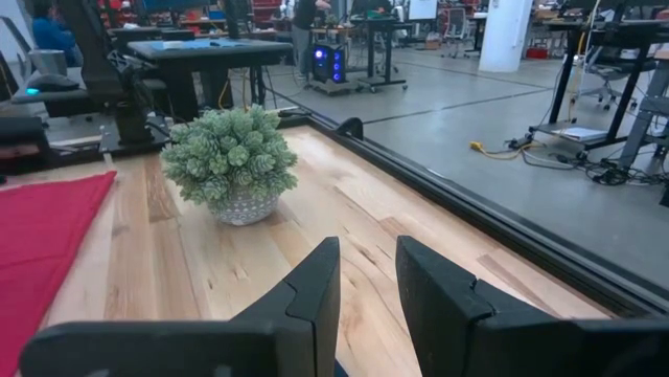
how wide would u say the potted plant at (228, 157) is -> To fit around the potted plant at (228, 157), the fingers should spread 128 mm.
